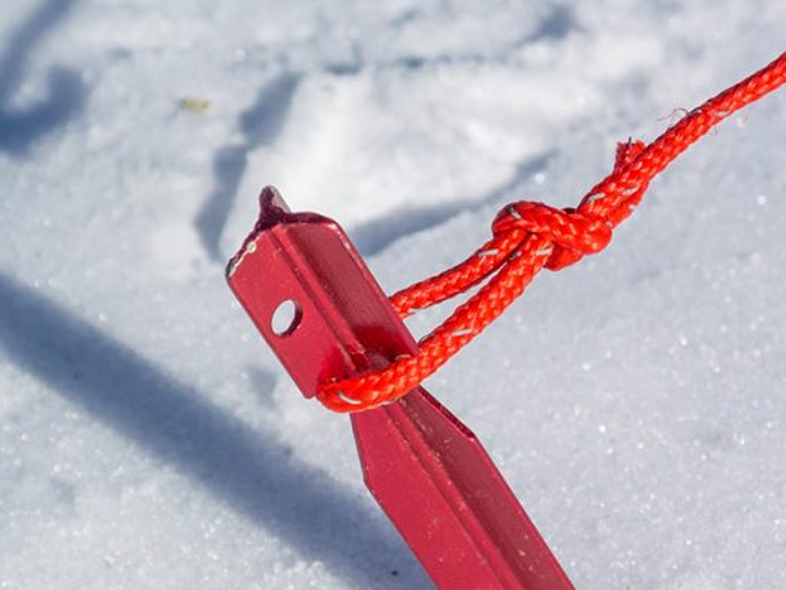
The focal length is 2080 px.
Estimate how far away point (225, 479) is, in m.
0.263
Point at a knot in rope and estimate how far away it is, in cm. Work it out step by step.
Location: (556, 229)
Edges: (494, 216), (610, 243)
Span in pixels = √((610 - 494)² + (243 - 216)²) = 119 px
Actual span ≈ 1.3 cm
Depth = focal length · actual span / span in pixels = 2080 · 1.3 / 119 = 22.7 cm
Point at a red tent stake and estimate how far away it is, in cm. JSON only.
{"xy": [416, 451], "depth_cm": 22.1}
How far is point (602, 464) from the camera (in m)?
0.260
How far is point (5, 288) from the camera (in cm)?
29.1
